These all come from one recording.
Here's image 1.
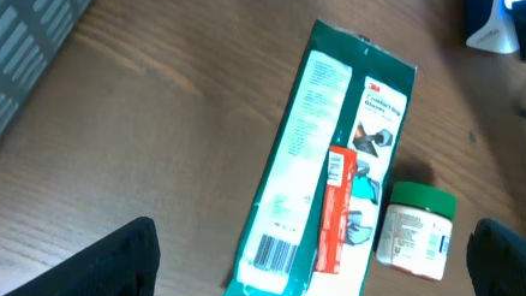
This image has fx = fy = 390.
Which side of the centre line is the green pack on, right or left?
Right
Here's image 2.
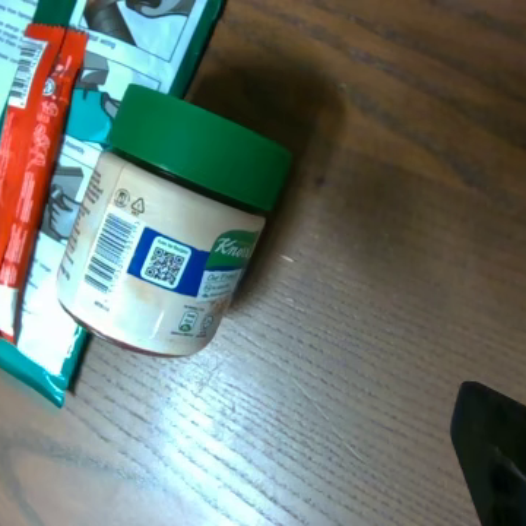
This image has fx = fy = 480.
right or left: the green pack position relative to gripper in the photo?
Left
